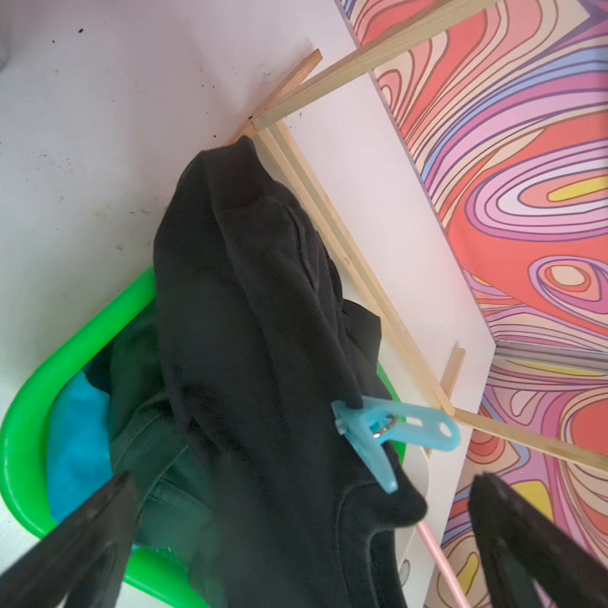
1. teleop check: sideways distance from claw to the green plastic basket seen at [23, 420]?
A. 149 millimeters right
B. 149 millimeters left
B
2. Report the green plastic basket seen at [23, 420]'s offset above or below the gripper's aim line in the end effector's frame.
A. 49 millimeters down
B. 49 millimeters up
A
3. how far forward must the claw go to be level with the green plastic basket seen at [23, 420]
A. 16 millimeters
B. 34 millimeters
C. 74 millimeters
C
